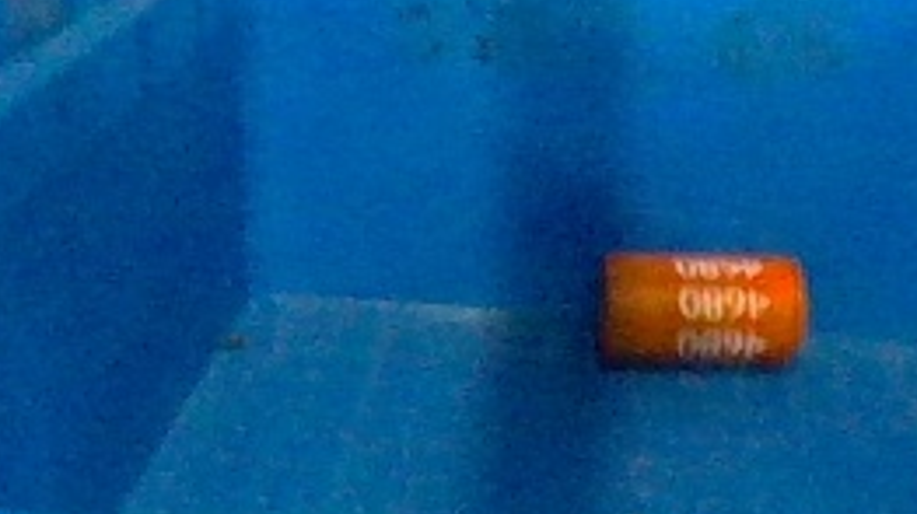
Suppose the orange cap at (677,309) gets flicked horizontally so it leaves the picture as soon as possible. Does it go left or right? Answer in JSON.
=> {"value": "right"}
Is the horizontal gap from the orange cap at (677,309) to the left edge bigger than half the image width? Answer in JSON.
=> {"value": "yes"}
